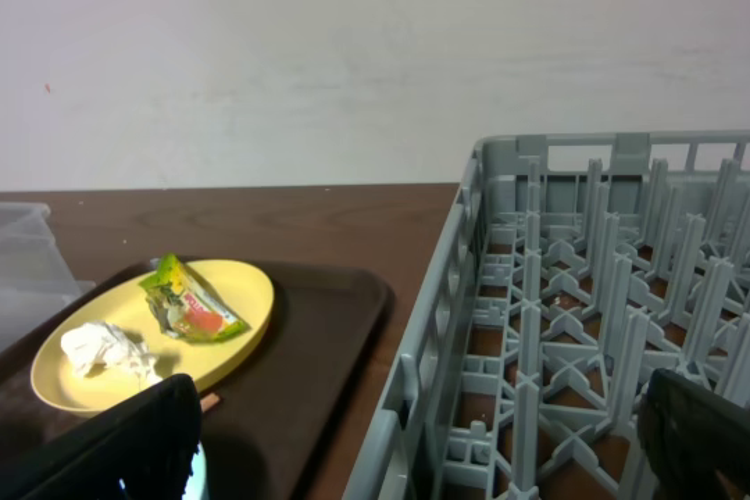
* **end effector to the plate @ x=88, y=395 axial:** 18.3 centimetres
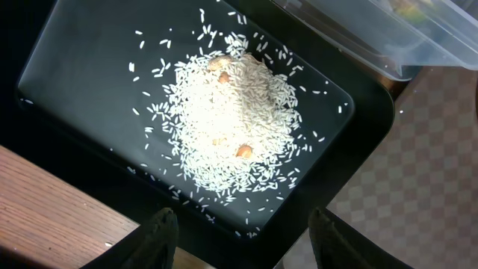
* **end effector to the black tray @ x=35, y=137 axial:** 10.1 centimetres
